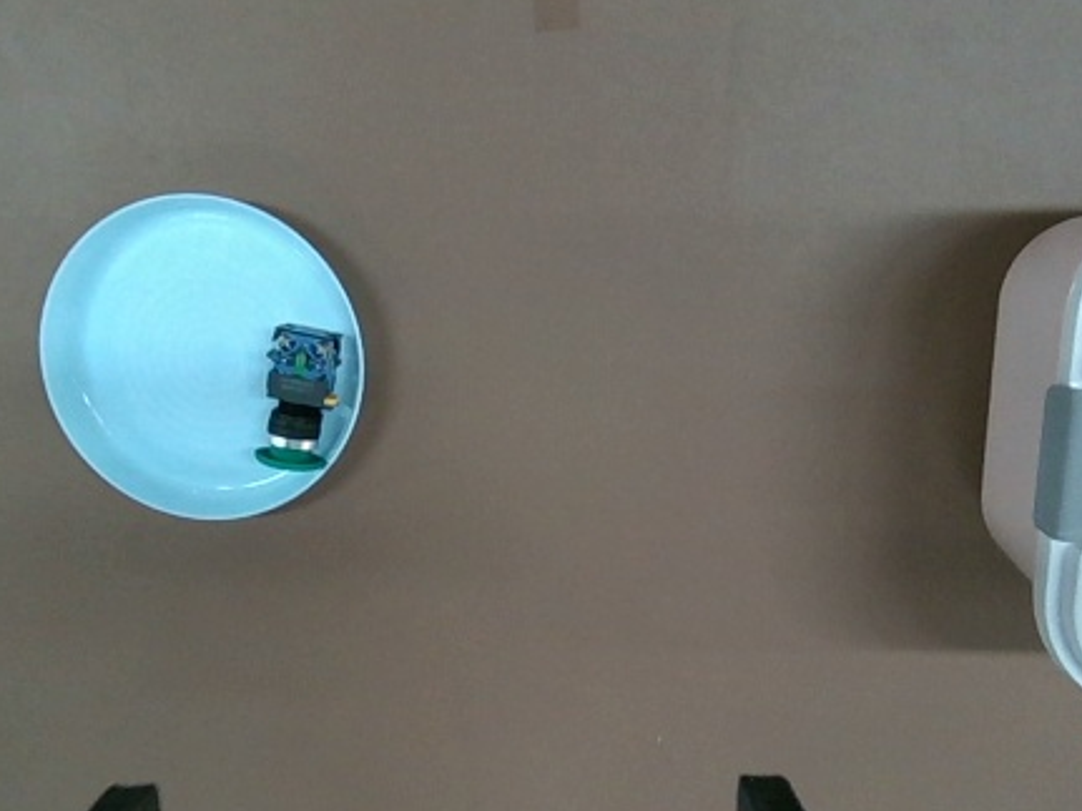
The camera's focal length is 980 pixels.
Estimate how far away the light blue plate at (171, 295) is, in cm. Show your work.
True span ≈ 18.5 cm
Opposite edges: (202, 194), (202, 518)
Apparent span = 518 − 194 = 324 px
Distance = focal length × true span ÷ apparent span = 980 × 18.5 ÷ 324 = 56.0 cm
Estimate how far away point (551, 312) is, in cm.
54.6
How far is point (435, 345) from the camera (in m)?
0.55
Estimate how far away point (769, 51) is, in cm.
51.0
